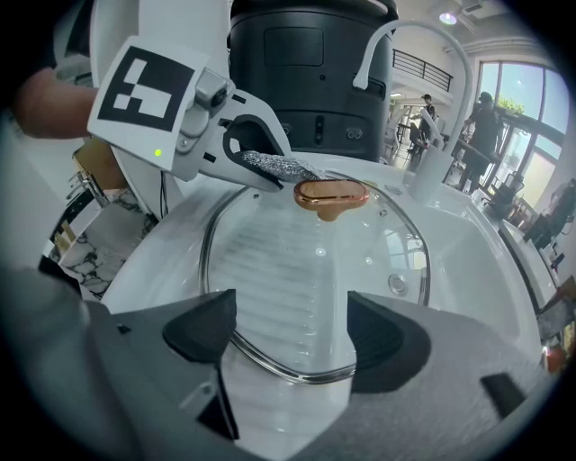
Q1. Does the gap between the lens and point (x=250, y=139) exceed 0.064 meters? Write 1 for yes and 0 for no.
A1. 1

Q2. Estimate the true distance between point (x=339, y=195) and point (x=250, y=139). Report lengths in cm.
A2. 12.6 centimeters

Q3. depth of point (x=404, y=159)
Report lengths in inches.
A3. 91.9 inches

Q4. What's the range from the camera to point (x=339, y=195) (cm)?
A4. 11.4 centimeters

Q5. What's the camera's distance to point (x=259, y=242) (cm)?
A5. 20.1 centimeters

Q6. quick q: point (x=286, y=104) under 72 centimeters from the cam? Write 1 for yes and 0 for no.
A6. 1

